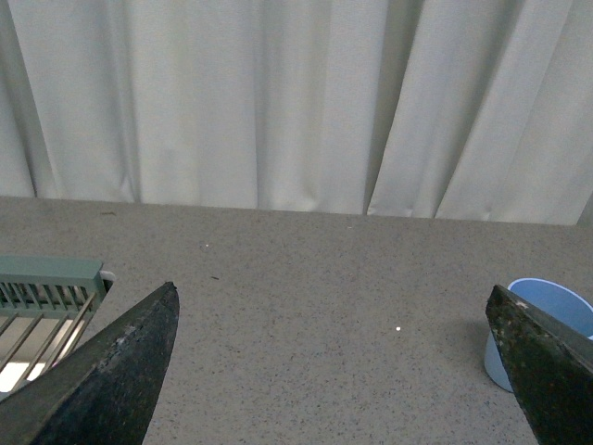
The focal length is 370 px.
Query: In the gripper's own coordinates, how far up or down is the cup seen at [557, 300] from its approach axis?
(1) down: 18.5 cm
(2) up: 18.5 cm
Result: (1)
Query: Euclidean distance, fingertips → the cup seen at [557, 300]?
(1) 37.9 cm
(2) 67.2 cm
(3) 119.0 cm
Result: (1)
